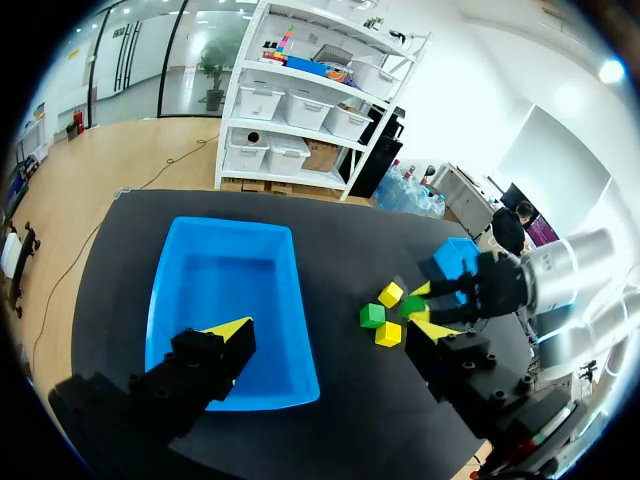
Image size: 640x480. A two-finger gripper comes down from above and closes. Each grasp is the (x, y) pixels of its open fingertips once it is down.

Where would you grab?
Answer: [[365, 340], [388, 317]]

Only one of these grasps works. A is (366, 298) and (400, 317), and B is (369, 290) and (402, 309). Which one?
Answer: B

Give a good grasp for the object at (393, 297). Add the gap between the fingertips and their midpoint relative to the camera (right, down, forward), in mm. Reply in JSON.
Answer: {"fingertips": [[377, 287], [397, 306]], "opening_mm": 52, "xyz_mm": [106, 97, 368]}

